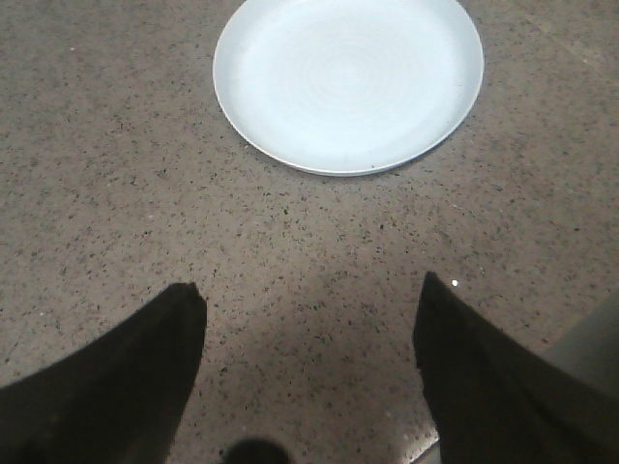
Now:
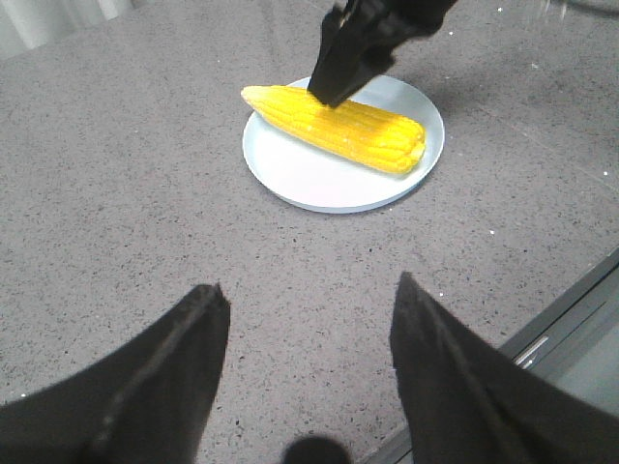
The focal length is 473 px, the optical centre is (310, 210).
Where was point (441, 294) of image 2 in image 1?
[470, 287]
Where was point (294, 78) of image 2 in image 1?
out of view
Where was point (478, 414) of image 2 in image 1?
on the gripper
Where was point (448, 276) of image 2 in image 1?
[479, 264]
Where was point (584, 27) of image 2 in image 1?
out of view
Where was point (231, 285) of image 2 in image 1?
[207, 273]
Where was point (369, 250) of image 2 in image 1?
[381, 227]
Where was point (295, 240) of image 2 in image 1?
[286, 211]
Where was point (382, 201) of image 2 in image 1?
[398, 160]
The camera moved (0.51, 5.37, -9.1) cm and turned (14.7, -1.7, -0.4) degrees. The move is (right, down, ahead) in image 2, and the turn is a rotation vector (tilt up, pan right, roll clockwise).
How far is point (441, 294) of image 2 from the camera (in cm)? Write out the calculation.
Match in image 1: (470, 287)
Lens distortion: small
Corrected for the turn = (470, 287) rotated by (-14.7, 1.7, 0.4) degrees = (499, 423)
Shift in y = 423 − 294 = 129 px
Pixels from centre = 423 − 210 = 213 px
Depth = (focal length × move down − pixels from centre × move ahead) / shift = (473 × 5.37 − 213 × (-9.1)) / 129 = (2540.01 − (-1938.3)) / 129 = 4478.31 / 129 = 34.7 cm
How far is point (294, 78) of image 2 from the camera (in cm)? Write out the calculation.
Match in image 1: out of view, so can't triangulate
Depth by eye ≈ 52.9 cm
